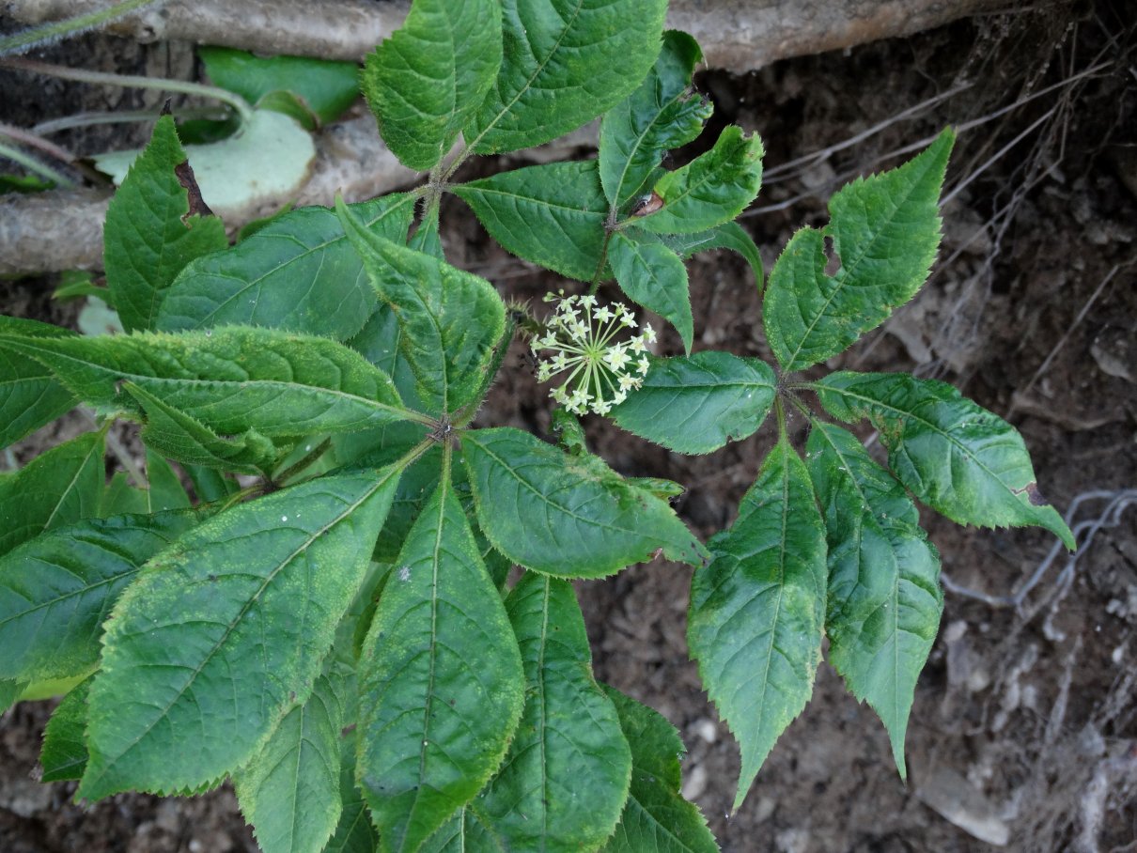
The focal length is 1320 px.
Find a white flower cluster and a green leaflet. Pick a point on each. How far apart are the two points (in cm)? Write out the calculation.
White flower cluster: pixel (591, 352), depth ≈ 39.5 cm
Green leaflet: pixel (763, 611), depth ≈ 36.5 cm
Difference in the image plane ≈ 8.7 cm
Depth difference = 39.5 − 36.5 = 3.0 cm
Straight-line distance = √(difference in the image plane² + depth difference²) = √(8.7² + 3.0²) = 9.2 cm
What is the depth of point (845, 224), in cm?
37.8
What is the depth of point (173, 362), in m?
0.319
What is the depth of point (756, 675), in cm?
36.1
